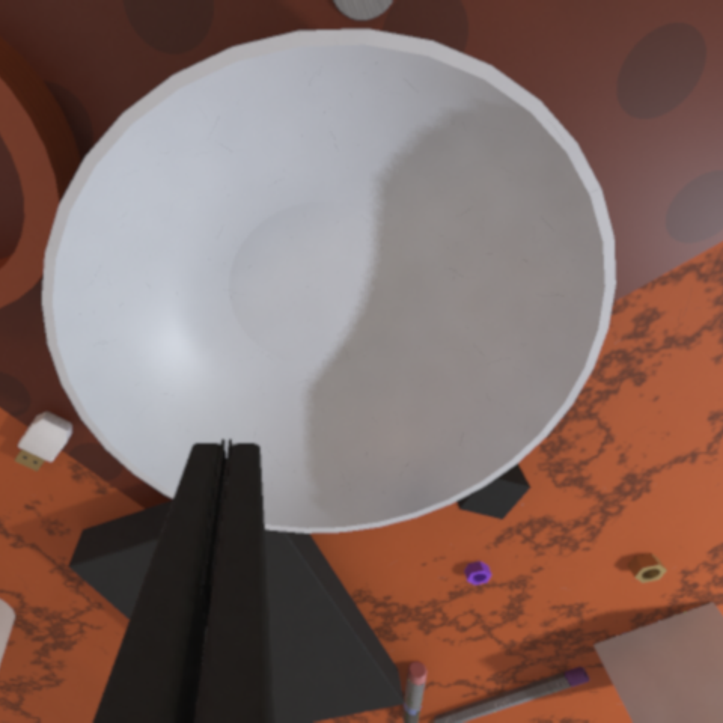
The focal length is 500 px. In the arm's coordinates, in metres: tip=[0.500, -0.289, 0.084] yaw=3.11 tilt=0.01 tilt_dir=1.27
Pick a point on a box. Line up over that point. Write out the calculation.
Box: pixel (305, 616)
Going straight down, the gripper lands at: (254, 255)
Error right in the picture ≈ 0.027 m
Error up in the picture ≈ -0.215 m
Picture right, in the arm's axes = (cos(yaw), sin(yaw)) = (cos(3.11), sin(3.11)) = (-1.000, 0.032)
Picture up, in the arm's axes = (-sin(yaw), cos(yaw)) = (-0.032, -1.000)
Move = error right · picture right + error up · picture up = 0.027 · (-1.000, 0.032) + (-0.215) · (-0.032, -1.000) = (-0.020, 0.216) m
Target = tip + move = (0.500, -0.289) + (-0.020, 0.216) = (0.480, -0.073) m
Length of the move = √((-0.020)² + 0.216²) = 0.217 m
Lined up before the move (within 0.02 m)? 0.217 ≥ 0.02, so no
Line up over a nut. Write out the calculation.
Nut: pixel (478, 573)
Going straight down, the gripper lands at: (254, 255)
Error right in the picture ≈ 0.131 m
Error up in the picture ≈ -0.200 m
Picture right, in the arm's axes = (cos(yaw), sin(yaw)) = (cos(3.11), sin(3.11)) = (-1.000, 0.032)
Picture up, in the arm's axes = (-sin(yaw), cos(yaw)) = (-0.032, -1.000)
Move = error right · picture right + error up · picture up = 0.131 · (-1.000, 0.032) + (-0.200) · (-0.032, -1.000) = (-0.125, 0.204) m
Target = tip + move = (0.500, -0.289) + (-0.125, 0.204) = (0.375, -0.085) m
Length of the move = √((-0.125)² + 0.204²) = 0.239 m
Lined up before the move (within 0.02 m)? 0.239 ≥ 0.02, so no
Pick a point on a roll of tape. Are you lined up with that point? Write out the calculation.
Roll of tape: pixel (11, 109)
Going straight down, the gripper lands at: (254, 255)
Error right in the picture ≈ -0.069 m
Error up in the picture ≈ 0.051 m
Picture right, in the arm's axes = (cos(yaw), sin(yaw)) = (cos(3.11), sin(3.11)) = (-1.000, 0.032)
Picture up, in the arm's axes = (-sin(yaw), cos(yaw)) = (-0.032, -1.000)
Move = error right · picture right + error up · picture up = -0.069 · (-1.000, 0.032) + 0.051 · (-0.032, -1.000) = (0.067, -0.053) m
Target = tip + move = (0.500, -0.289) + (0.067, -0.053) = (0.567, -0.342) m
Length of the move = √(0.067² + (-0.053)²) = 0.085 m
Lined up (within 0.02 m)? 0.085 ≥ 0.02, so no
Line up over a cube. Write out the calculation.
Cube: pixel (497, 494)
Going straight down, the gripper lands at: (254, 255)
Error right in the picture ≈ 0.115 m
Error up in the picture ≈ -0.110 m
Picture right, in the arm's axes = (cos(yaw), sin(yaw)) = (cos(3.11), sin(3.11)) = (-1.000, 0.032)
Picture up, in the arm's axes = (-sin(yaw), cos(yaw)) = (-0.032, -1.000)
Move = error right · picture right + error up · picture up = 0.115 · (-1.000, 0.032) + (-0.110) · (-0.032, -1.000) = (-0.111, 0.114) m
Target = tip + move = (0.500, -0.289) + (-0.111, 0.114) = (0.389, -0.175) m
Length of the move = √((-0.111)² + 0.114²) = 0.159 m
Lined up before the move (within 0.02 m)? 0.159 ≥ 0.02, so no
